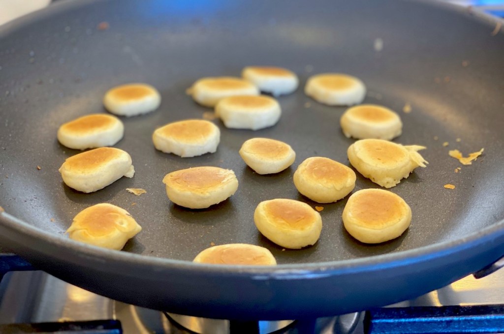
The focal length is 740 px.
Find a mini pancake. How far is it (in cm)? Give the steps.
Location: (236, 255)
Edges: (196, 255), (274, 257)
Apparent size = √((274 - 196)² + (257 - 255)²) = 78 px
Physical size ≈ 3.8 cm
Depth = focal length · physical size / apparent size = 740 · 3.8 / 78 = 36.1 cm
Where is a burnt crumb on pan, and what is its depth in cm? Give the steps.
Location: (465, 159)
Edges: (449, 155), (481, 154)
Apparent size = √((481 - 449)² + (155 - 154)²) = 32 px
Physical size ≈ 2.0 cm
Depth = focal length · physical size / apparent size = 740 · 2.0 / 32 = 46.2 cm
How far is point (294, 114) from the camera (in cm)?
52.2
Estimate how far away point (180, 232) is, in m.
0.41
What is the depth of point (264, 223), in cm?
39.3
